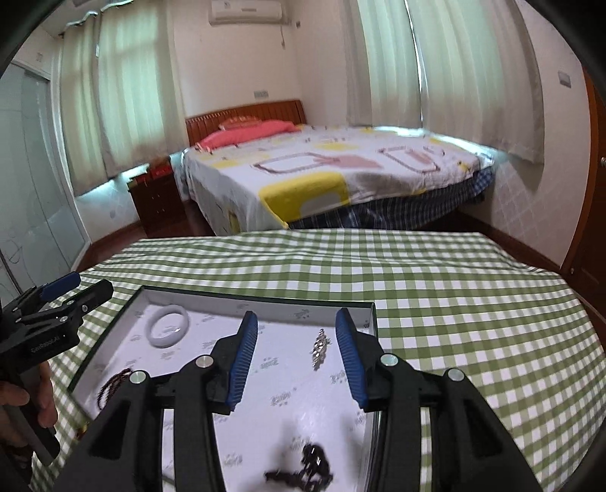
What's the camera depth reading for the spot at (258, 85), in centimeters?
208.2
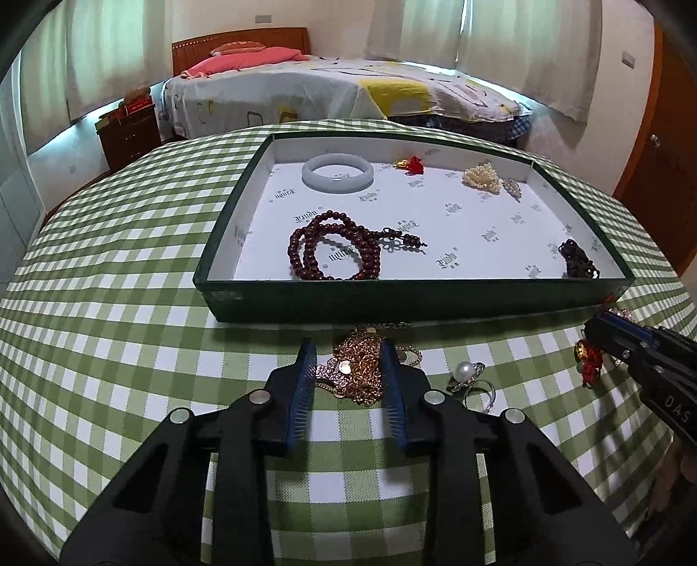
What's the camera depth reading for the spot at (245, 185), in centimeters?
18.2
